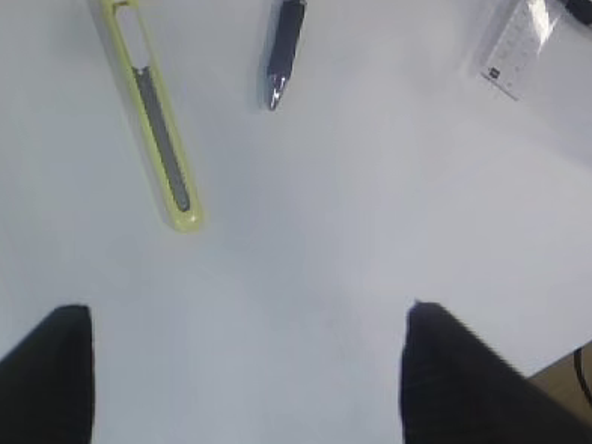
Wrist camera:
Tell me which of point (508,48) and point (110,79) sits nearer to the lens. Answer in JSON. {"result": "point (110,79)"}
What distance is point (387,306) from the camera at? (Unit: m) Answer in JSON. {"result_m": 0.373}
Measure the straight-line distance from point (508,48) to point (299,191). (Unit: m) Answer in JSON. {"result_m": 0.147}
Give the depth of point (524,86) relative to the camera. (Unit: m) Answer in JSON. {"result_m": 0.412}
